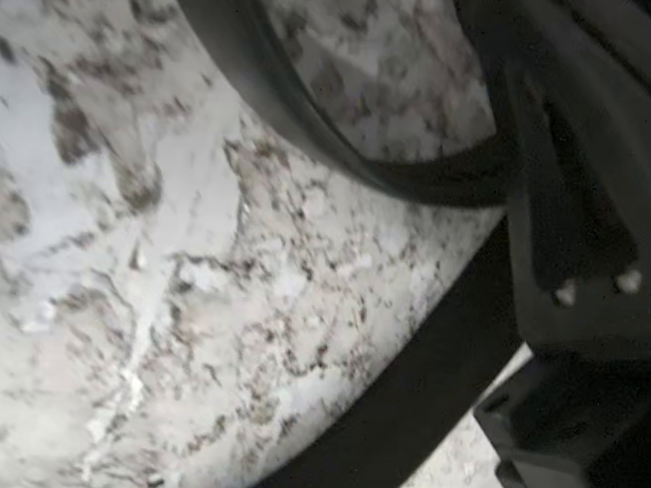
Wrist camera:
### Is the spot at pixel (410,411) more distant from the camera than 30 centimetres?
No

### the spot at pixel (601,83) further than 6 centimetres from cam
Yes

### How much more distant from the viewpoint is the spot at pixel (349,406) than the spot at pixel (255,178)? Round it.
Roughly 5 centimetres

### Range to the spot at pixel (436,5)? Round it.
Roughly 19 centimetres

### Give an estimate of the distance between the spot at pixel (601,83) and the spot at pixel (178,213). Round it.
Roughly 10 centimetres

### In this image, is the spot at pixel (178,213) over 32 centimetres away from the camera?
No

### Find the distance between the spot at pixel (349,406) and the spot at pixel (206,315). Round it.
Roughly 7 centimetres

